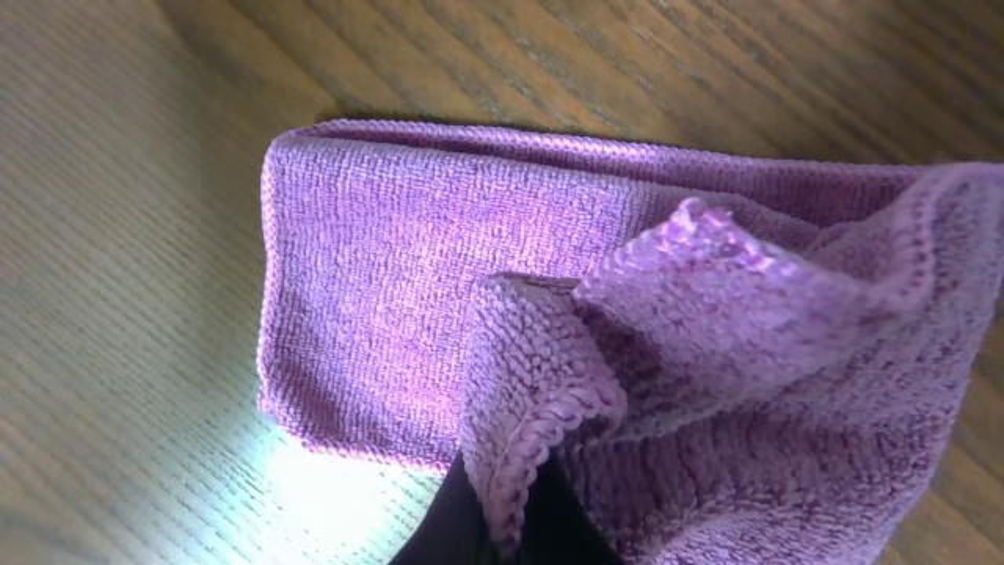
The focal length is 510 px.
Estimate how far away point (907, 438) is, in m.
0.12
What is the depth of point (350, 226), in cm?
15.5
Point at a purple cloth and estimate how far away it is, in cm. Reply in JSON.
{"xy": [692, 319], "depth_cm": 10.4}
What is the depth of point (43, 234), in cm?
17.9
